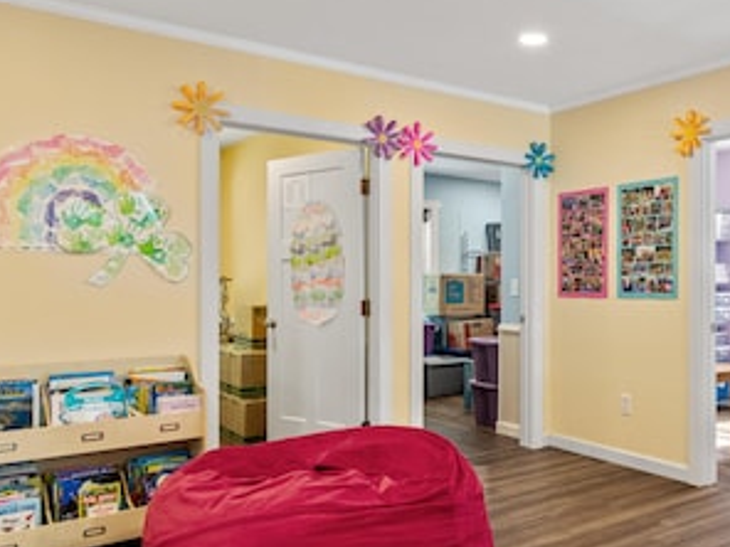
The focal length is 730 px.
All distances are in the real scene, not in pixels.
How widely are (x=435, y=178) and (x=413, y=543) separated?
263 inches

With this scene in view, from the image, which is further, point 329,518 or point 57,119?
point 57,119

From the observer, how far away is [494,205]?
9.13 m

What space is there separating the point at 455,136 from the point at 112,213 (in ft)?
7.20

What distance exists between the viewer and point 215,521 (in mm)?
2484

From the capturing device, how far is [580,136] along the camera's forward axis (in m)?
5.07

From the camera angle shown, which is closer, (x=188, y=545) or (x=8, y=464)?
(x=188, y=545)

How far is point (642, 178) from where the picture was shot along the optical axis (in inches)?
179

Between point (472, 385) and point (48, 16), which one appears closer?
point (48, 16)

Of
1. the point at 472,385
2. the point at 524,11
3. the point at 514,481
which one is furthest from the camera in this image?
the point at 472,385

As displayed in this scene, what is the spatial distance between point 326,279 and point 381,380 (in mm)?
785

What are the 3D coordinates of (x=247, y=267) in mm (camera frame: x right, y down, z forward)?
(-957, -49, 6817)

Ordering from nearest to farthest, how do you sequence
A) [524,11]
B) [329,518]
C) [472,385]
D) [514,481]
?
1. [329,518]
2. [524,11]
3. [514,481]
4. [472,385]

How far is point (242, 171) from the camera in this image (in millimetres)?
7010

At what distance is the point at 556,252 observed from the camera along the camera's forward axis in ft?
17.2

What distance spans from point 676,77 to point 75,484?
3.93m

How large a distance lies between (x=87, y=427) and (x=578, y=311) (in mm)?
3150

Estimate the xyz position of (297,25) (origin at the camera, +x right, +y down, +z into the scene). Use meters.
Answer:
(-0.31, -1.28, 3.96)

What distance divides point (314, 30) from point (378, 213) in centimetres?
117

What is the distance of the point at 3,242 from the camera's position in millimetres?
3732

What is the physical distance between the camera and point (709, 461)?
408 centimetres

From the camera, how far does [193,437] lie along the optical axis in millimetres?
3686

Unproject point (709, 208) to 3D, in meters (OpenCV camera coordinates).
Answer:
(2.10, -0.41, 4.14)
